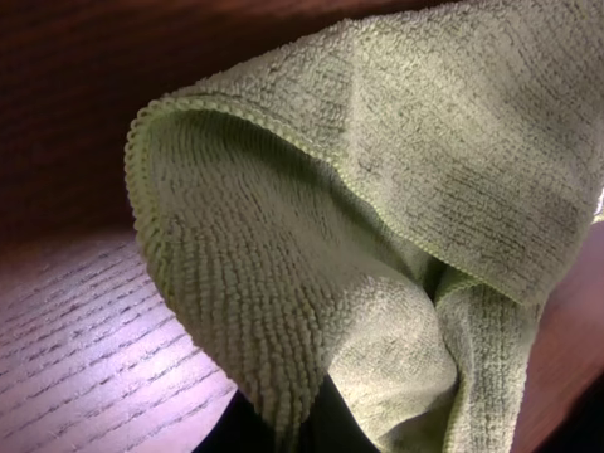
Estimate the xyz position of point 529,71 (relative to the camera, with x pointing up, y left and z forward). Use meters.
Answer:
(0.065, -0.095, 0.175)

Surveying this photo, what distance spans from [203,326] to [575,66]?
0.642ft

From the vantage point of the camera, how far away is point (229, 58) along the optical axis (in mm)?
118

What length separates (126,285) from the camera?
4.66 inches

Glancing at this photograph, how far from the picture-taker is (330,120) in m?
0.125

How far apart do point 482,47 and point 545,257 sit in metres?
0.091

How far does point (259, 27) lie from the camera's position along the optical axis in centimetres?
12.0

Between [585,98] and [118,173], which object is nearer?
[118,173]

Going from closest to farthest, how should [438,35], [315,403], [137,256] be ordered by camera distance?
1. [315,403]
2. [137,256]
3. [438,35]

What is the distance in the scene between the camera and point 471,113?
6.55 inches

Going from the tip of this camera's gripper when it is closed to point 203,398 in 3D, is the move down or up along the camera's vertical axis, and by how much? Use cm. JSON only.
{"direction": "down", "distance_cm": 2.6}

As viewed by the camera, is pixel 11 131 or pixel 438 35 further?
pixel 438 35

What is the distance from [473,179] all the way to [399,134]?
0.140 ft

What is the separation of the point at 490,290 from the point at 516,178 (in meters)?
0.049

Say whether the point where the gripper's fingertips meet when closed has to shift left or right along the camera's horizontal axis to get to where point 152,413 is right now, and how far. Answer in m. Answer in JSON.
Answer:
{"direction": "left", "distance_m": 0.044}

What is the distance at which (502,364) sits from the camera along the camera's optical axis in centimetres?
17.9

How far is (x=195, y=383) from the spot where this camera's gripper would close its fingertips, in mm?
57

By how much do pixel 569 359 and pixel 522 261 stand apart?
158 mm

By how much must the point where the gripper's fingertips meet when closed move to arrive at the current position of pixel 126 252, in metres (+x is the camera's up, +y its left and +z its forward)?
(0.027, 0.045, 0.021)

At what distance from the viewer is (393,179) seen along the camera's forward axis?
0.506 feet

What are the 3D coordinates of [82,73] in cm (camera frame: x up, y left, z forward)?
(3.8, 5.5, 9.9)

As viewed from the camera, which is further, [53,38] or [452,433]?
[452,433]

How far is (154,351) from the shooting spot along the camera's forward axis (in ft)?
0.418

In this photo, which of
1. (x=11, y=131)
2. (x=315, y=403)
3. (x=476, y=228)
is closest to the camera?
(x=315, y=403)

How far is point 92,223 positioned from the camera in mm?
109

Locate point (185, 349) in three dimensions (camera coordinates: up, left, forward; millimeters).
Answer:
(-41, 39, 133)

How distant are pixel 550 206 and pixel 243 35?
147mm
